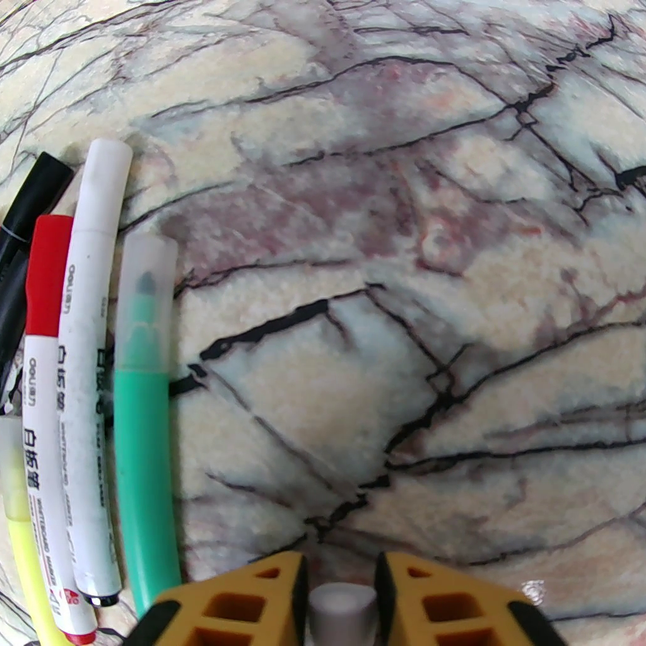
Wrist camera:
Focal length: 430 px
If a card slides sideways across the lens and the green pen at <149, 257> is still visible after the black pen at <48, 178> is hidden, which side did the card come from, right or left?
left
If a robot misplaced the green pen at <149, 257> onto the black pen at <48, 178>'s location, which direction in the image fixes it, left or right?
right
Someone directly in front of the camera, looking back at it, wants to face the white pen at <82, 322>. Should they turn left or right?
right
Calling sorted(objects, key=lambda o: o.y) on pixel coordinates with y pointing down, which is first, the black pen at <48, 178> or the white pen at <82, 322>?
the black pen
